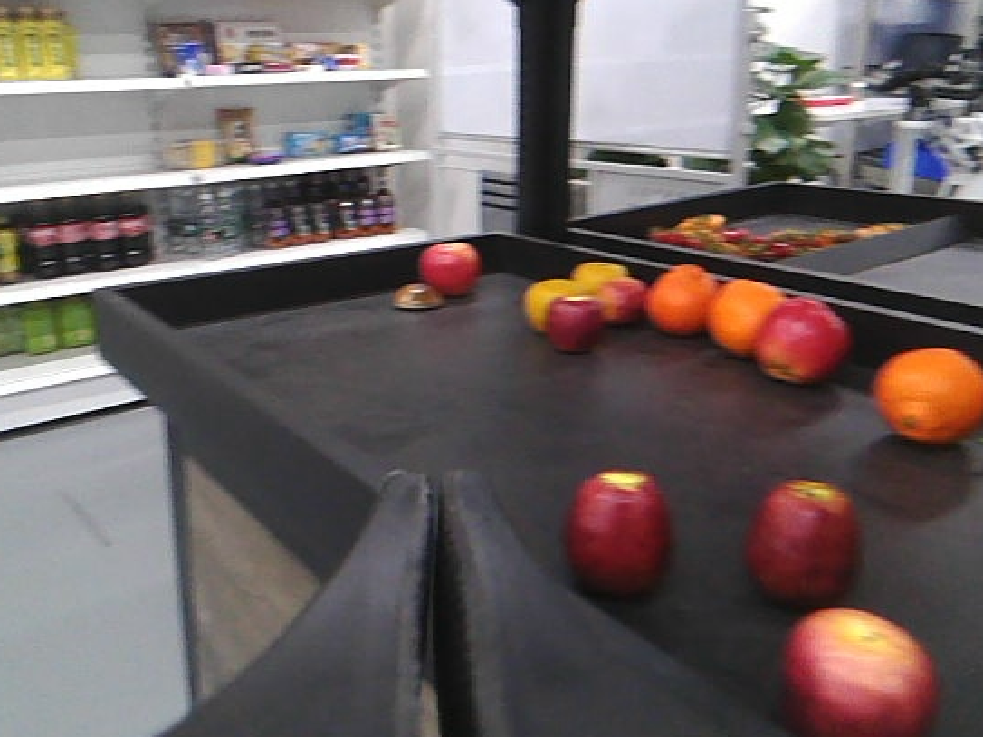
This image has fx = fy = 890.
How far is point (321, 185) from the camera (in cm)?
326.4
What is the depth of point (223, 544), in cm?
115.9
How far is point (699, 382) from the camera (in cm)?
102.4
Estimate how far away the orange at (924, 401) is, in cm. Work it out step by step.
Real span ≈ 9.4 cm
Edges: (896, 430), (969, 357)
Span in the image = √((969 − 896)² + (430 − 357)²) = 103 px
Distance = focal length × real span / span in the image = 890 × 9.4 / 103 = 81.2 cm
